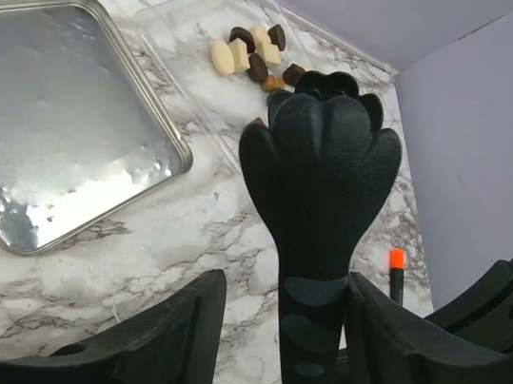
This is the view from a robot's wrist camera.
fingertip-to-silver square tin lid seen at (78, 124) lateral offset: 7.3 inches to the left
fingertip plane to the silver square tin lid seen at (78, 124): 7.7 inches
